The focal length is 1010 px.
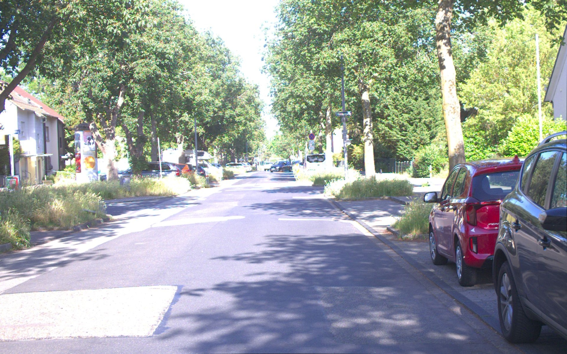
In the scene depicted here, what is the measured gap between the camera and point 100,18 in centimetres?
2781

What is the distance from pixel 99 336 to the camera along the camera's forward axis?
8.85 metres

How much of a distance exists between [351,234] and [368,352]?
40.5 feet

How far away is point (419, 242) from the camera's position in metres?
18.1

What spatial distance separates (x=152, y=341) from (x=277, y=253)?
26.8 feet

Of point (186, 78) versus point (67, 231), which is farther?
point (186, 78)

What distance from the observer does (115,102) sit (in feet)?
169

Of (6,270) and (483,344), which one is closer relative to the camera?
(483,344)

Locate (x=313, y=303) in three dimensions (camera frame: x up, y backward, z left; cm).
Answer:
(-140, -1103, -35)

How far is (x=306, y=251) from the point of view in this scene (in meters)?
16.8

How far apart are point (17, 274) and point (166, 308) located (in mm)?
5004

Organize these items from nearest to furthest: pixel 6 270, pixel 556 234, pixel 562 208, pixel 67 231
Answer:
pixel 556 234 → pixel 562 208 → pixel 6 270 → pixel 67 231

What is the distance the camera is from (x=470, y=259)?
11716 millimetres

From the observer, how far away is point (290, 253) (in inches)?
650

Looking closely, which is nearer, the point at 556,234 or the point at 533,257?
the point at 556,234

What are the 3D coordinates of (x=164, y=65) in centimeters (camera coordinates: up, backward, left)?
(518, -4872, 562)

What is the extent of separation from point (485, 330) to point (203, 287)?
4.10m

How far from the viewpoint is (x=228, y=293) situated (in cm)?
1157

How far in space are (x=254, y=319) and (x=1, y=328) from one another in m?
2.38

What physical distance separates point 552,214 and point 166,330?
3819mm

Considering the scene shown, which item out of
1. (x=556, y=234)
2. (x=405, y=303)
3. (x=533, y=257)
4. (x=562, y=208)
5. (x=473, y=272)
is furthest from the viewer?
(x=473, y=272)

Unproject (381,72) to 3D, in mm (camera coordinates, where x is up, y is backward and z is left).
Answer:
(3595, -36085, -3579)

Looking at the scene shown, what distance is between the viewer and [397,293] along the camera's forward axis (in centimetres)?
1181
